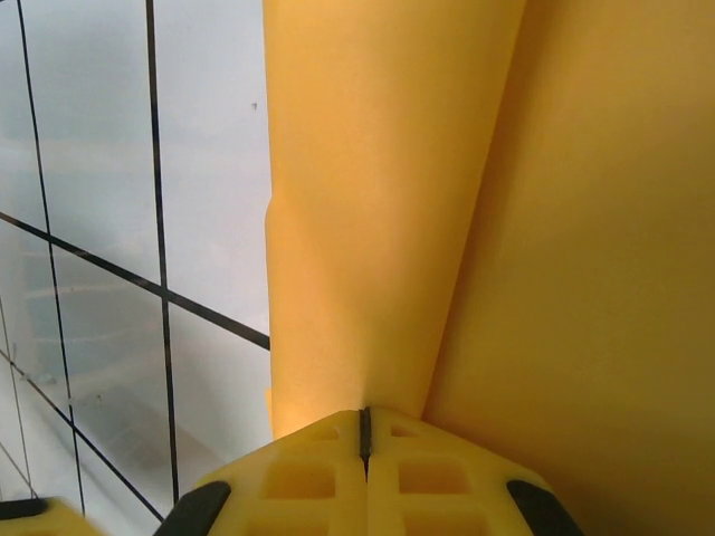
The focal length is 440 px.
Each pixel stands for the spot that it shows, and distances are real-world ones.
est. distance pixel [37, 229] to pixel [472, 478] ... 0.23 m
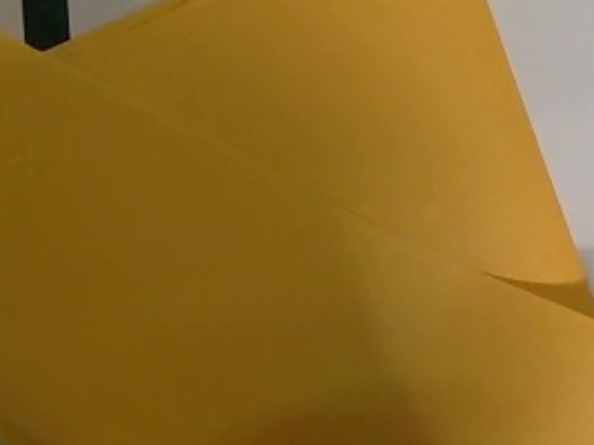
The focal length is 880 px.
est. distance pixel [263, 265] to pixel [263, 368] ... 0.01 m
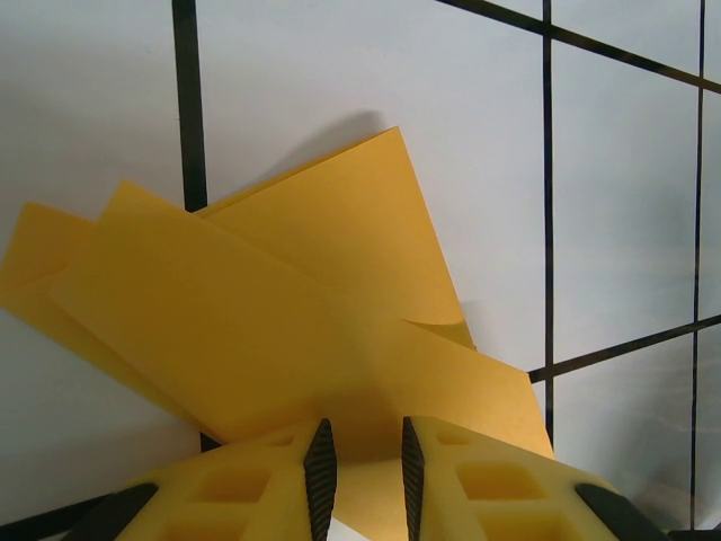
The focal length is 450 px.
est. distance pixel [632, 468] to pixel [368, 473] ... 0.12 m
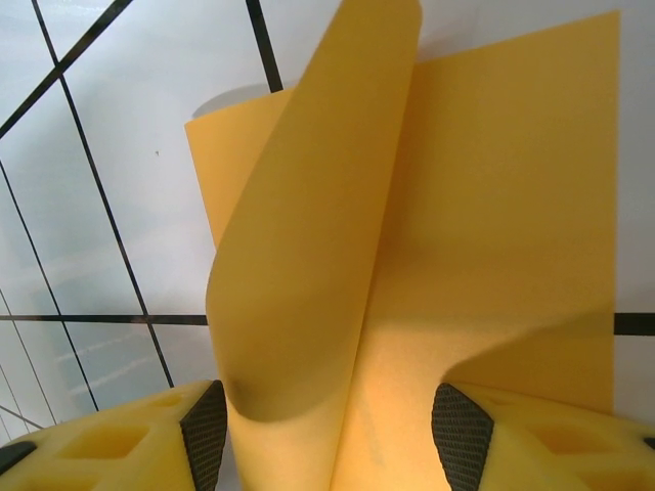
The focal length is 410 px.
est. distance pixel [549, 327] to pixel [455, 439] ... 0.03 m
